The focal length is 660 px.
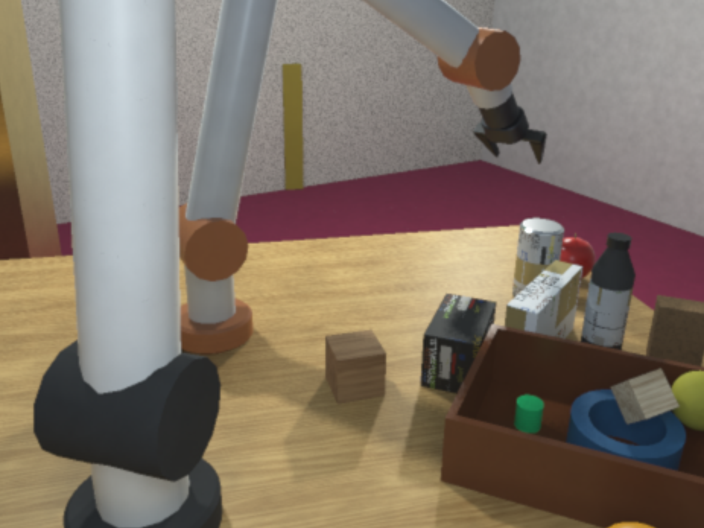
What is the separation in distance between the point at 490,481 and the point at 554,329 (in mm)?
281

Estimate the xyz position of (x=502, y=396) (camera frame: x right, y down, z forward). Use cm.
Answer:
(17.9, 15.7, 77.5)

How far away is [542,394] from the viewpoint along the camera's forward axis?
778mm

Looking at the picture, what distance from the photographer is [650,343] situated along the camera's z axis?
847 millimetres

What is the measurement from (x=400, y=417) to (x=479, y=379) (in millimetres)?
100

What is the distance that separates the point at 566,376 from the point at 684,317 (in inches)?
7.25

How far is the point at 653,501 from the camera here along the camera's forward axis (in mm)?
563

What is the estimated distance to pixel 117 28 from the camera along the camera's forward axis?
435mm

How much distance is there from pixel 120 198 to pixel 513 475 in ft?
1.381

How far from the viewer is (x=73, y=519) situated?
56.5 centimetres

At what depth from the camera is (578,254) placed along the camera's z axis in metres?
1.042

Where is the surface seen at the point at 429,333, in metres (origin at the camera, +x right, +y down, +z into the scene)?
(0.092, 0.082, 0.770)

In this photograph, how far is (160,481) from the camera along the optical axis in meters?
0.549

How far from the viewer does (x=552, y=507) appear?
0.608 metres

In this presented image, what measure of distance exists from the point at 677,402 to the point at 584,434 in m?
0.104

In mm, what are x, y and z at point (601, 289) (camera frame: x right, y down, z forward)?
(324, 34, 833)

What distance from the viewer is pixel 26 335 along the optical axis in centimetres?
90.8
